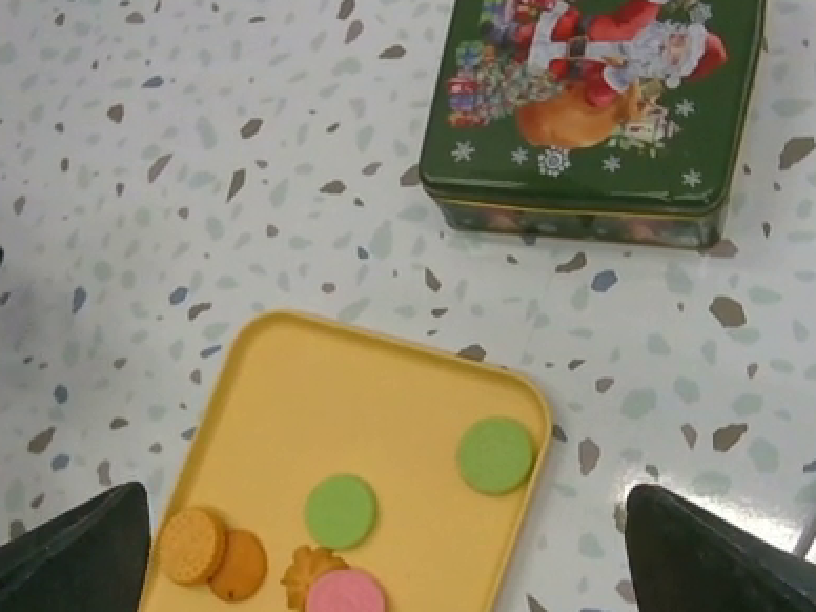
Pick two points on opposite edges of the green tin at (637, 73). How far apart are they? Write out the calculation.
Real size ≈ 16.9 cm
Endpoints: (445, 58), (751, 83)
Apparent size = √((751 - 445)² + (83 - 58)²) = 307 px
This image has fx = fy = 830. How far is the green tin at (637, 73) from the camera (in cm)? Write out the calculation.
Distance from the camera = focal length · real size / apparent size = 830 · 16.9 / 307 = 45.7 cm
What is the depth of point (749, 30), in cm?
42.4
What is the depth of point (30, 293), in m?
0.638
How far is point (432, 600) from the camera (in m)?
0.468
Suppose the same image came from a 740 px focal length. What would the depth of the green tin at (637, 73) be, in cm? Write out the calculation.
Distance from the camera = focal length · real size / apparent size = 740 · 16.9 / 307 = 40.7 cm
